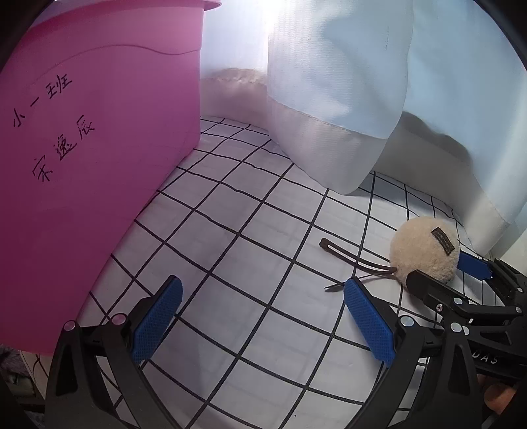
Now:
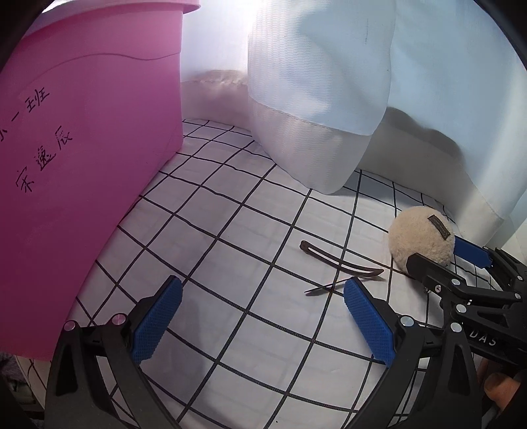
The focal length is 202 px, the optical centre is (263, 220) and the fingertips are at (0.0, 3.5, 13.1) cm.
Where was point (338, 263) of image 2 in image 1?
[355, 261]
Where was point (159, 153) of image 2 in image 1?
[176, 148]
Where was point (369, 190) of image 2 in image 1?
[383, 192]
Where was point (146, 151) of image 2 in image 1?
[165, 146]
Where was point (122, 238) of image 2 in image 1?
[139, 232]
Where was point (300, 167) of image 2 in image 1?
[318, 167]
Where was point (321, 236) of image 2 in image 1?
[339, 235]
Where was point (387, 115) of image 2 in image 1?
[402, 120]
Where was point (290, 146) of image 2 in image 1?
[308, 146]
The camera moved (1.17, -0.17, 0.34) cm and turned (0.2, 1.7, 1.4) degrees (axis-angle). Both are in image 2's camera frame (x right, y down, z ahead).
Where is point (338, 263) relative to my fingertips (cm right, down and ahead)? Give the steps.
In image 1: (355, 261)
Lens distortion: too large to triangulate
Depth by eye ≈ 14.4 cm
Right of the camera ≈ 5.7 cm
Down from the camera ≈ 3.2 cm
Offset = (right, down, depth) − fingertips = (5.7, 3.2, 14.4) − (0.0, 3.5, 13.1) = (5.7, -0.3, 1.3) cm
Would closing now pinch that exact spot? no
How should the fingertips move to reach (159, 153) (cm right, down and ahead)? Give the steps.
In image 1: (176, 148)
Lens distortion: too large to triangulate
Depth by eye ≈ 18.1 cm
Right of the camera ≈ -10.8 cm
Down from the camera ≈ -7.0 cm
Offset = (right, down, depth) − fingertips = (-10.8, -7.0, 18.1) − (0.0, 3.5, 13.1) = (-10.8, -10.5, 5.0) cm
Would closing now pinch that exact spot? no
